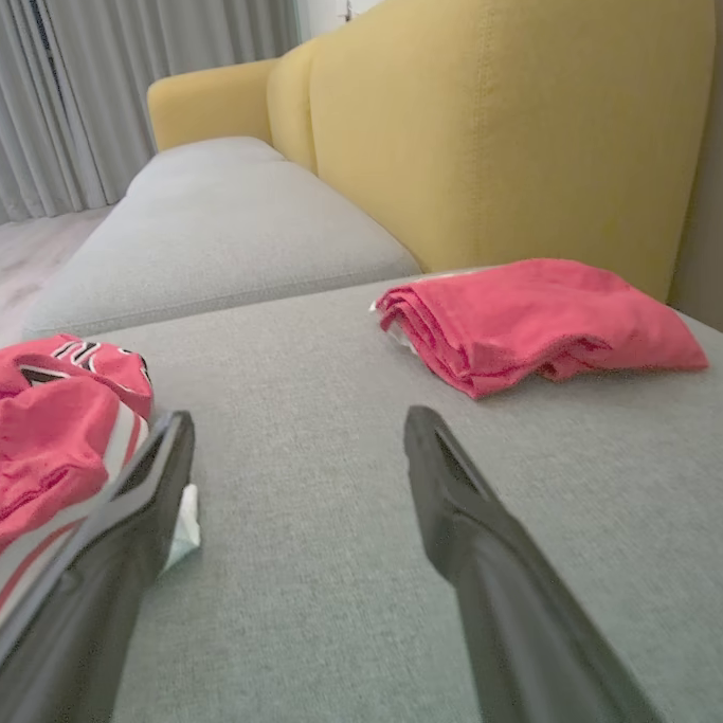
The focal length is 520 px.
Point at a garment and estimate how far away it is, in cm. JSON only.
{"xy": [552, 319], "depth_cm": 30.0}
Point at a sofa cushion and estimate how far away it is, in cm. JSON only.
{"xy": [228, 234], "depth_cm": 77.4}
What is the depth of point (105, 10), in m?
3.023
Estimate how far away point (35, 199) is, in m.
3.443
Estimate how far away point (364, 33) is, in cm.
90.8
